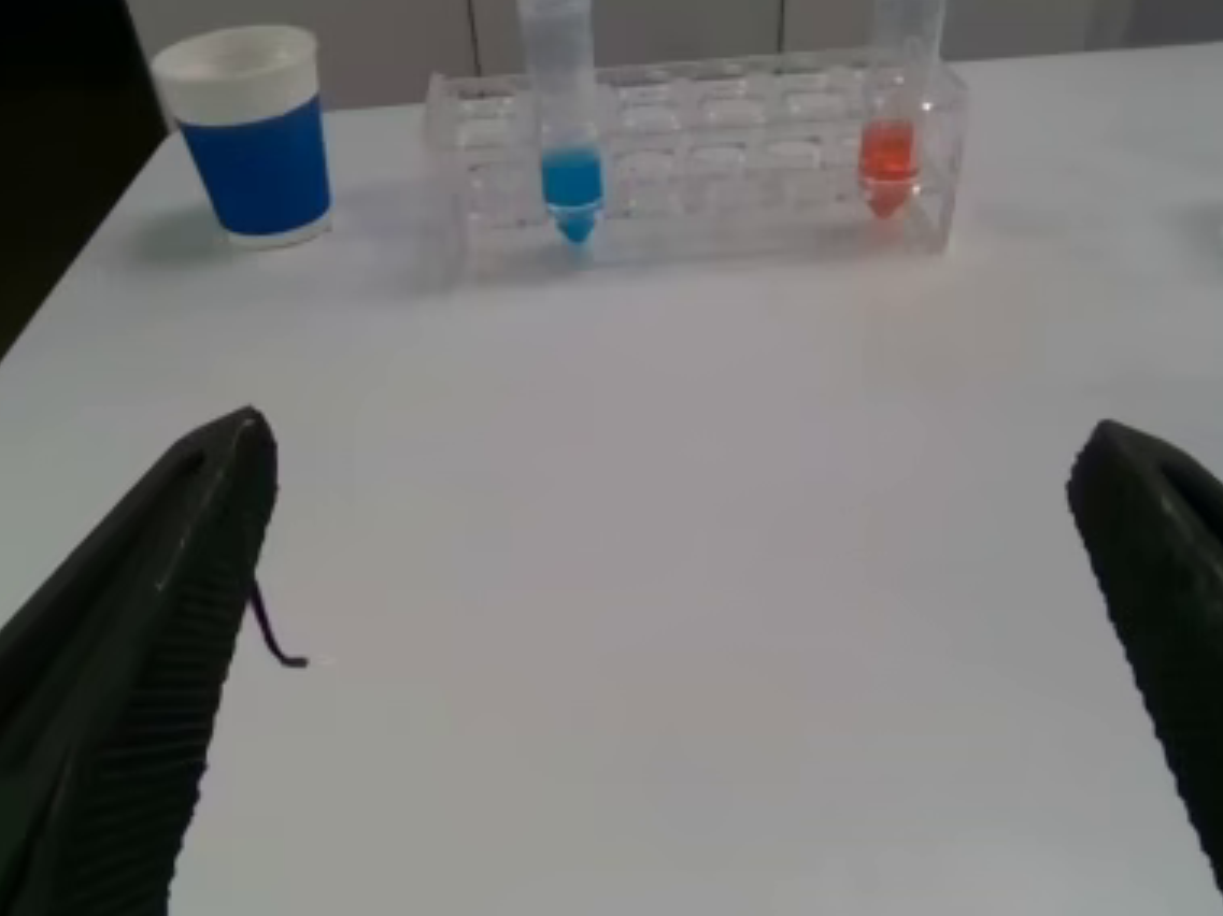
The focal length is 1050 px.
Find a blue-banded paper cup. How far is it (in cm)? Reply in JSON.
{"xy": [240, 85], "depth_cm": 47.5}
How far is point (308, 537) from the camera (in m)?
0.363
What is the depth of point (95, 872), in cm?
7.4
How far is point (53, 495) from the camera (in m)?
0.392
